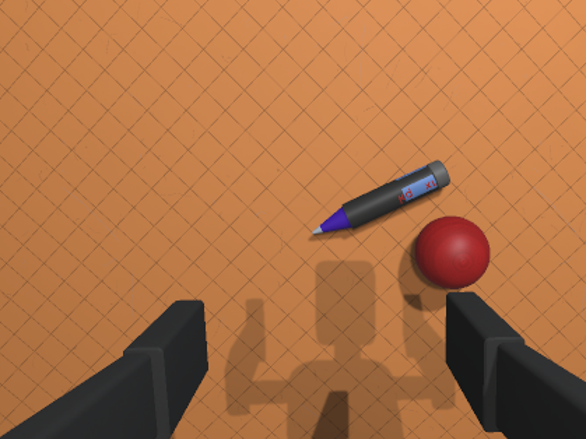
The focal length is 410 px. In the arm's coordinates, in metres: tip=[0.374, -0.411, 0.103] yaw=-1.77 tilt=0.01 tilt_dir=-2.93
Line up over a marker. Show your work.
Marker: pixel (388, 197)
Where the gripper would land: (325, 248)
Offset right in the picture ≈ 0.038 m
Offset up in the picture ≈ 0.033 m
Picture right, in the arm's axes = (cos(yaw), sin(yaw)) = (cos(-1.77), sin(-1.77)) = (-0.198, -0.980)
Picture up, in the arm's axes = (-sin(yaw), cos(yaw)) = (0.980, -0.198)
Move = offset right × picture right + offset up × picture up = 0.038 × (-0.198, -0.980) + 0.033 × (0.980, -0.198) = (0.025, -0.044) m
Target = tip + move = (0.374, -0.411) + (0.025, -0.044) = (0.399, -0.455) m
Distance to move = √(0.025² + (-0.044)²) = 0.051 m
Already lined up (within 0.02 m)? 0.051 ≥ 0.02, so no
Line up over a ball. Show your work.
Ball: pixel (452, 252)
Where the gripper would land: (325, 248)
Offset right in the picture ≈ 0.069 m
Offset up in the picture ≈ 0.006 m
Picture right, in the arm's axes = (cos(yaw), sin(yaw)) = (cos(-1.77), sin(-1.77)) = (-0.198, -0.980)
Picture up, in the arm's axes = (-sin(yaw), cos(yaw)) = (0.980, -0.198)
Move = offset right × picture right + offset up × picture up = 0.069 × (-0.198, -0.980) + 0.006 × (0.980, -0.198) = (-0.008, -0.069) m
Target = tip + move = (0.374, -0.411) + (-0.008, -0.069) = (0.366, -0.480) m
Distance to move = √((-0.008)² + (-0.069)²) = 0.069 m
Already lined up (within 0.02 m)? 0.069 ≥ 0.02, so no
